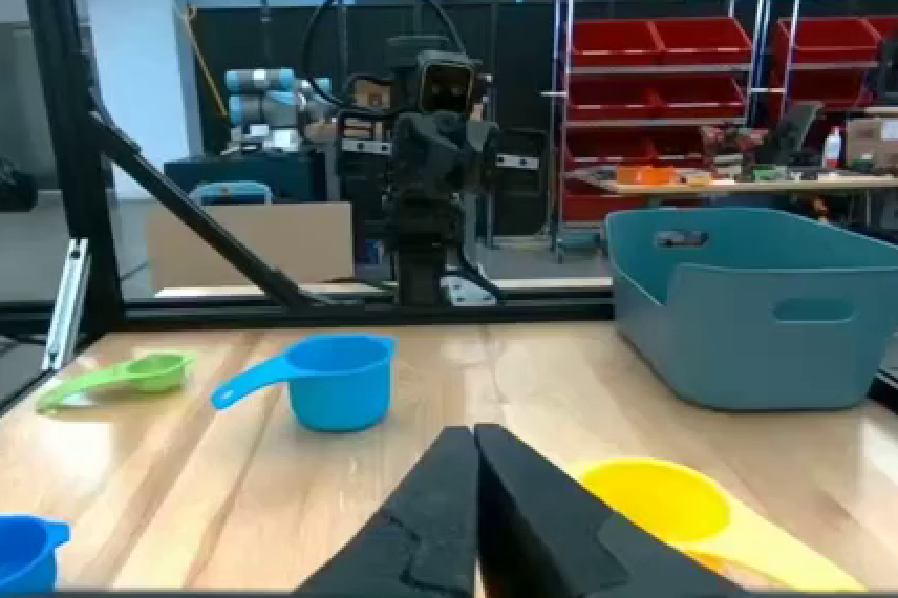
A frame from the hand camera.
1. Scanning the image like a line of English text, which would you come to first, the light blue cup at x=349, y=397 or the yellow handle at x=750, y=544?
The light blue cup.
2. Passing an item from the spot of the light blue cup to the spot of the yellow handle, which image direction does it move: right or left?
Right.
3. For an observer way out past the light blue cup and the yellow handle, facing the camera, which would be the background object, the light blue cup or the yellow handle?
The yellow handle.
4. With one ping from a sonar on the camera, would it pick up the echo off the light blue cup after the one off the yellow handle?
Yes.
